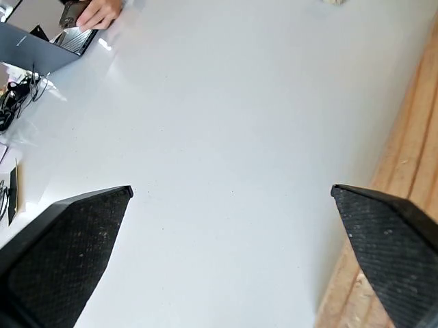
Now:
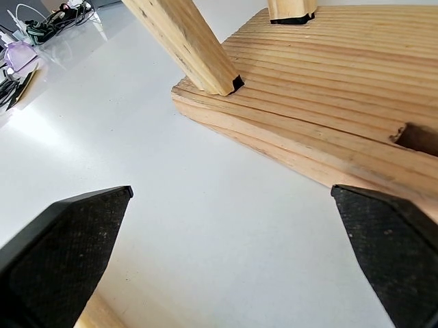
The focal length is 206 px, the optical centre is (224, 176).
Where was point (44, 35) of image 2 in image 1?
[4, 122]
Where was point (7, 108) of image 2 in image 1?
[9, 223]
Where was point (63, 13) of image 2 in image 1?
[13, 92]
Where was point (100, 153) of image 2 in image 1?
[161, 257]
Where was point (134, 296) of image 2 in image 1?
out of view
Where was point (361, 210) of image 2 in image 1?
on the gripper
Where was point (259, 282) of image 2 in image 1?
out of view
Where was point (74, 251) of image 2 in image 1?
on the gripper
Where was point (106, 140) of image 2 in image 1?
[157, 238]
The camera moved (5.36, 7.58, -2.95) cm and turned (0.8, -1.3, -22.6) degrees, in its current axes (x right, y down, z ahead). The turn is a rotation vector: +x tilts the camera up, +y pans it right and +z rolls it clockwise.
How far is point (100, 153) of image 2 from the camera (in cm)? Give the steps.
Same point in image 1: (161, 257)
Lens distortion: small
Without the rotation = (161, 257) rotated by (-0.8, 1.3, 22.6) degrees = (139, 230)
Parallax in y = 230 - 153 = 77 px
Pixels from centre = 230 - 176 = 54 px
Depth = (focal length * move down - pixels from centre * move ahead) / parallax = (206 * 7.58 - 54 * (-2.95)) / 77 = (1561.48 - (-159.3)) / 77 = 1720.78 / 77 = 22.3 cm
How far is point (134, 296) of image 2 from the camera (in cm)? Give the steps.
Same point in image 1: out of view, so can't triangulate
Depth by eye ≈ 12.2 cm
